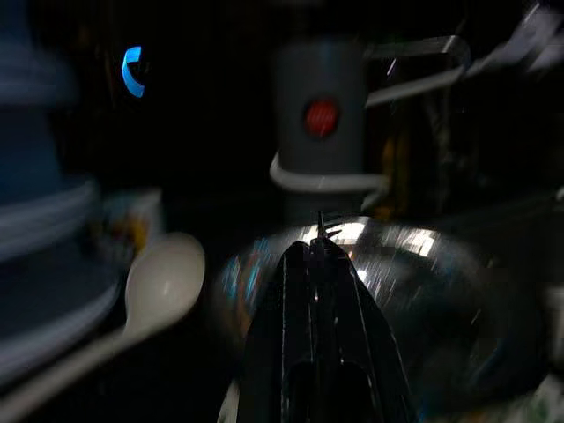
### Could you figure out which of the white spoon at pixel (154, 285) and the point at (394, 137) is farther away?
The point at (394, 137)

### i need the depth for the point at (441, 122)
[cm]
60.9 centimeters

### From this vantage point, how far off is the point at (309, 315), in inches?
2.9 inches

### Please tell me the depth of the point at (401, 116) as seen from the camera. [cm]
52.1 centimeters

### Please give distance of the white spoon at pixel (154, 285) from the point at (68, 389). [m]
0.096 meters

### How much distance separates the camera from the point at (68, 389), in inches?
9.6 inches

